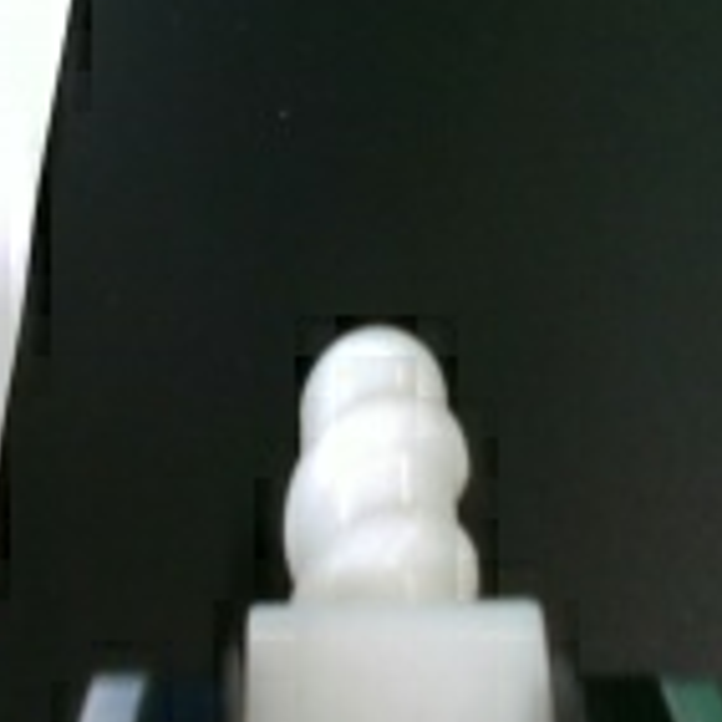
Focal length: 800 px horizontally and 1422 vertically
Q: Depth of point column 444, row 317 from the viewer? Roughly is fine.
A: The depth is 5 inches.
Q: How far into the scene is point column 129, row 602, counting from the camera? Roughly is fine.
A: 4 inches or so.
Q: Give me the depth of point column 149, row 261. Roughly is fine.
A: Roughly 5 inches.
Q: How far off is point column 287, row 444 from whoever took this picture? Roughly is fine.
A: I'd say 5 inches.
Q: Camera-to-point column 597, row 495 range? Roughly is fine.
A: Roughly 5 inches from the viewpoint.
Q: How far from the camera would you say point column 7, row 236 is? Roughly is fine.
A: Point column 7, row 236 sits about 5 inches away.
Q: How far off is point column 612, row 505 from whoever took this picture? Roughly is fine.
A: Maybe 5 inches.
